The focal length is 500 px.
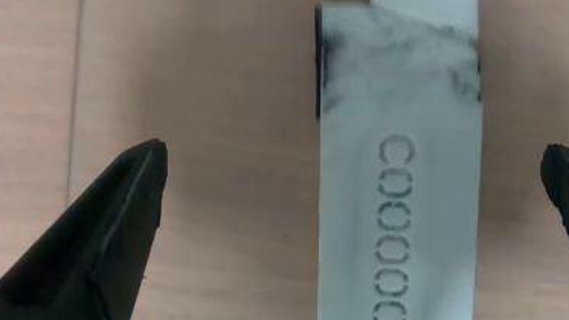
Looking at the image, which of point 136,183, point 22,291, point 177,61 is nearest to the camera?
point 22,291

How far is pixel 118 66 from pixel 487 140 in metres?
0.108

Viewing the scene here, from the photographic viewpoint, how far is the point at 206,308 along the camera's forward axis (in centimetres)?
15.0

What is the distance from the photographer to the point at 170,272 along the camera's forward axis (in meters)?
0.151

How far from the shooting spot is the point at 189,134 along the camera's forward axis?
147 mm

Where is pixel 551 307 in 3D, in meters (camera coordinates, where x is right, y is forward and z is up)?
(0.076, 0.136, -0.042)

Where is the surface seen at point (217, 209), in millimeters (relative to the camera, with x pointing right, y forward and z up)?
(-20, 148, -15)

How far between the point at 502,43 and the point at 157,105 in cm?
9.9

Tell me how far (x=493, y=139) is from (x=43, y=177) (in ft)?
0.434

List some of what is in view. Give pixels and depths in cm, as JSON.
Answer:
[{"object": "knife", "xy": [400, 215], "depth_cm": 12.3}]

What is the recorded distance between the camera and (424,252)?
0.123 m

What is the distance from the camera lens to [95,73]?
149 mm

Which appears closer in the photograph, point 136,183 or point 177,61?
point 136,183

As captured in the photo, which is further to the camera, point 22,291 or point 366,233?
point 366,233

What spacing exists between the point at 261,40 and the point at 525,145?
8.0 cm

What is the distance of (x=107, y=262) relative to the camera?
0.092m

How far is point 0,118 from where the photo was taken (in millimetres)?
154

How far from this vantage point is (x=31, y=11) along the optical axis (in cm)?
14.9
